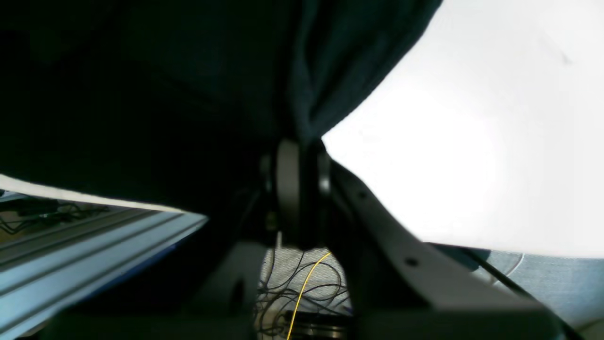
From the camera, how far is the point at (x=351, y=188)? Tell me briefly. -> Along the camera's viewing axis, the point at (x=351, y=188) is 8.4 cm out.
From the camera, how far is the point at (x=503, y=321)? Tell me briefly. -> Along the camera's viewing axis, the point at (x=503, y=321) is 3.7 cm out.
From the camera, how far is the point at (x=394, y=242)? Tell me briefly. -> Along the camera's viewing axis, the point at (x=394, y=242) is 6.1 cm out.
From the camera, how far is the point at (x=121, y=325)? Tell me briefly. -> Along the camera's viewing axis, the point at (x=121, y=325) is 3.8 cm out.
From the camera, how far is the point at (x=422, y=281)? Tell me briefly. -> Along the camera's viewing axis, the point at (x=422, y=281) is 4.9 cm out.
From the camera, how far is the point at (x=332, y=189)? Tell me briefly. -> Along the camera's viewing axis, the point at (x=332, y=189) is 8.8 cm out.
